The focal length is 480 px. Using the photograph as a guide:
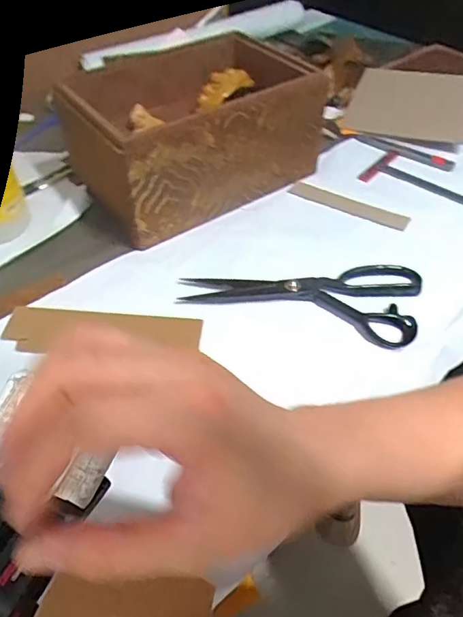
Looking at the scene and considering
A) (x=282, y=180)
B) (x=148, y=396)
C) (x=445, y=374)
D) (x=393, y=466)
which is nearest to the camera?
(x=148, y=396)

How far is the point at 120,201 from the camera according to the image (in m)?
0.524

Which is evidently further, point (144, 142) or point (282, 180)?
point (282, 180)

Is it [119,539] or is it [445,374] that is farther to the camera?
[445,374]

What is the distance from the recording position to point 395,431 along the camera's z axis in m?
0.252

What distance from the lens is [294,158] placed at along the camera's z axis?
613 millimetres

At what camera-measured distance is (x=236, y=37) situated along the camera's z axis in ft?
2.146

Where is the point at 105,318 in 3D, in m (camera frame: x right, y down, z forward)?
(-0.125, 0.010, 0.481)

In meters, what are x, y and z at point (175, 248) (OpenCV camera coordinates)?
(-0.066, -0.071, 0.571)

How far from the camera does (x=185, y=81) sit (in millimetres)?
652

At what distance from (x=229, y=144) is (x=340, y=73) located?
442 millimetres

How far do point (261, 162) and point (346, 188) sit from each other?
14.2 cm

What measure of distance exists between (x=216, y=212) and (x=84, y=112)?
7.34 inches

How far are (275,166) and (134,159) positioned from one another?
0.651ft

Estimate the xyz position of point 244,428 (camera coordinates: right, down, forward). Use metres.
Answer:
(0.005, 0.044, 0.177)

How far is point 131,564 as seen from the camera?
0.171m

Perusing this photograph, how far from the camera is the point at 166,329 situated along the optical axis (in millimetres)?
477

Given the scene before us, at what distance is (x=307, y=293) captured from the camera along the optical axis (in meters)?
0.493

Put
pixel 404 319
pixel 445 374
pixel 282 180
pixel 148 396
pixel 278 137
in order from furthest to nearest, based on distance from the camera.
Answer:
1. pixel 282 180
2. pixel 278 137
3. pixel 445 374
4. pixel 404 319
5. pixel 148 396

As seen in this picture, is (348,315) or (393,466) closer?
(393,466)

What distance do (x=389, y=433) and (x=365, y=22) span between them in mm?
1067

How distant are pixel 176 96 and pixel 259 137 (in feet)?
0.590

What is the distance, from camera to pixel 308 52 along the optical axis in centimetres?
95.0
